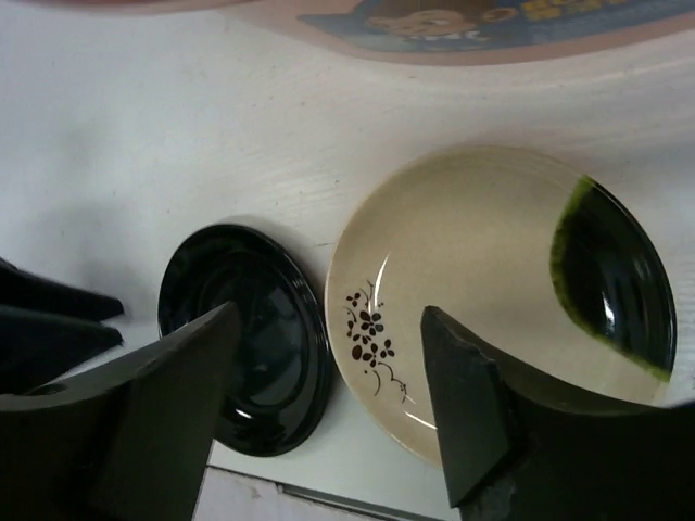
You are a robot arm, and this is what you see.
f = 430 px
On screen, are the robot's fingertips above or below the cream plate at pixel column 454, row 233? below
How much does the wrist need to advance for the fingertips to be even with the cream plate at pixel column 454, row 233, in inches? 2.2
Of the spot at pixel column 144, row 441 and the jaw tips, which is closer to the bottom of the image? the spot at pixel column 144, row 441
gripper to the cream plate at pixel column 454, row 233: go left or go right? right
